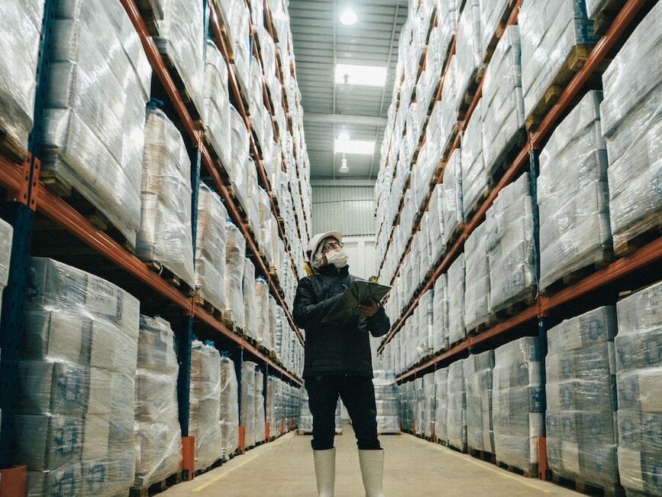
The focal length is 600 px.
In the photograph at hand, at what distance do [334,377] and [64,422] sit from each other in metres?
1.50

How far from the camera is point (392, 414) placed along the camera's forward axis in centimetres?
1066

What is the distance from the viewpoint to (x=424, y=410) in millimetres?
8978

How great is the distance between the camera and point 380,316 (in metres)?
3.51

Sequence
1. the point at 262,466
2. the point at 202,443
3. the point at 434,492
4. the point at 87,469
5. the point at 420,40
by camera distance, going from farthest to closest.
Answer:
the point at 420,40 → the point at 262,466 → the point at 202,443 → the point at 434,492 → the point at 87,469

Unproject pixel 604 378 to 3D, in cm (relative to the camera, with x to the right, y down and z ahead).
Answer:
(149, 70, 322)

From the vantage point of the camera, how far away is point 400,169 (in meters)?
11.1

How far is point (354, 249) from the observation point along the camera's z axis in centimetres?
2055

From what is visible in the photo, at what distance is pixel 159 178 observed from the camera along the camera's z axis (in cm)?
366

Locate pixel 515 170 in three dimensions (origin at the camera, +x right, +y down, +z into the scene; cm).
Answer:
(151, -64, 484)

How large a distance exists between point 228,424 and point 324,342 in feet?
8.15

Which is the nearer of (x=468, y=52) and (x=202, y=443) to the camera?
(x=202, y=443)

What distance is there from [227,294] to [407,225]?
17.3 feet

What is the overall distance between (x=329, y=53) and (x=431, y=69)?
21.7 ft

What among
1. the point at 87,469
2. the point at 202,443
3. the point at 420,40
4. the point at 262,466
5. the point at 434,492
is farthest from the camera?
the point at 420,40

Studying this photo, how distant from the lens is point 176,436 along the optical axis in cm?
393

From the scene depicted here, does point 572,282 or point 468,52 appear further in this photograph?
point 468,52

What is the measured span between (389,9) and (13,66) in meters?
11.3

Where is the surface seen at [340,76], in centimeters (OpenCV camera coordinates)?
(23, -420, 1455)

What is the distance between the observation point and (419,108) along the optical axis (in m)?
8.82

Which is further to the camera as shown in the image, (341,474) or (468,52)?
(468,52)

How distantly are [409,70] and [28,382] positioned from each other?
27.9 ft

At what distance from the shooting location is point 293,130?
11.7 meters
